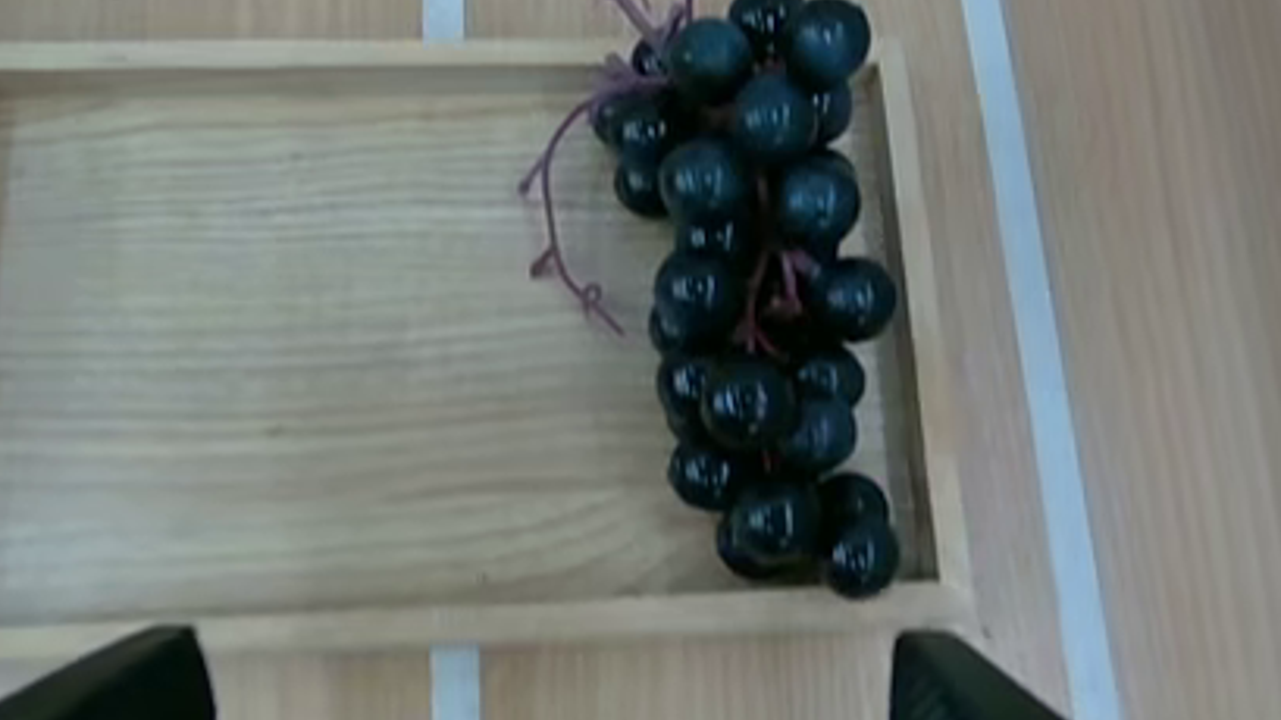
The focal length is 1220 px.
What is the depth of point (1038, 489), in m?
0.33
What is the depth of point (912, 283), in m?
0.32
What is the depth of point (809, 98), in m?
0.28
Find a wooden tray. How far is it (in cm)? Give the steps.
Pixel: (236, 377)
Endpoints: (395, 44), (417, 644)
Span in pixels = √((417 − 395)² + (644 − 44)²) = 600 px
Physical span ≈ 15.9 cm
Depth = focal length × physical span / span in pixels = 1220 × 15.9 / 600 = 32.3 cm
